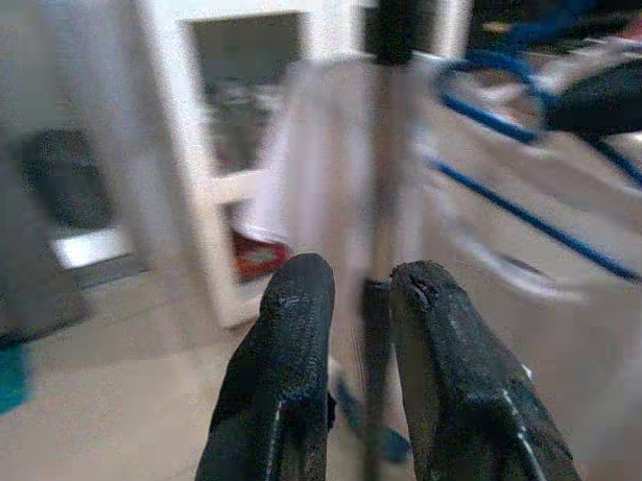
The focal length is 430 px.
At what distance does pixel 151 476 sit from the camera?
88.0 centimetres

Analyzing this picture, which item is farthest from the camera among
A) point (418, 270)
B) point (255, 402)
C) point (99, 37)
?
point (99, 37)

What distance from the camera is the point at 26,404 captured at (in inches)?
40.25

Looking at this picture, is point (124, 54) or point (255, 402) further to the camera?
point (124, 54)

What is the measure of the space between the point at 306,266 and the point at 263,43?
884 millimetres

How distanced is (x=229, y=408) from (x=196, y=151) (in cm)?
87.2

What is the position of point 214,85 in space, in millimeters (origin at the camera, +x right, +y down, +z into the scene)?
(-215, -314, 862)

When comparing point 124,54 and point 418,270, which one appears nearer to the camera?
point 418,270

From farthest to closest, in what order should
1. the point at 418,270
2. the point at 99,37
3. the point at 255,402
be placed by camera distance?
1. the point at 99,37
2. the point at 418,270
3. the point at 255,402

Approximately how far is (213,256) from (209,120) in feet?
1.00

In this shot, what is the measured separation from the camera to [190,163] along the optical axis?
0.88 m

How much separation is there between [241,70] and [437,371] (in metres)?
0.90

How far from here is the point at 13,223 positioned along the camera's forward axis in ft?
3.19

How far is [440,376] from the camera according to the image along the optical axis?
0.208 feet

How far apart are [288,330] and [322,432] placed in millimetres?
16

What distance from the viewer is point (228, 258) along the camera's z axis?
40.00 inches

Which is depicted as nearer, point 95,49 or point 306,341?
point 306,341

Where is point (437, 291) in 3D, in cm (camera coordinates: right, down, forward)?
(2.1, 0.9, 7.7)

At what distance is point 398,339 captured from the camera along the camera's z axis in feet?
0.27

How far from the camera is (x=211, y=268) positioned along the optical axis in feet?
3.30

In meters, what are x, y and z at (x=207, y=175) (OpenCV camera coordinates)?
(-0.240, -0.137, 0.904)

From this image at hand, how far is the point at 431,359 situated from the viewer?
2.60 inches
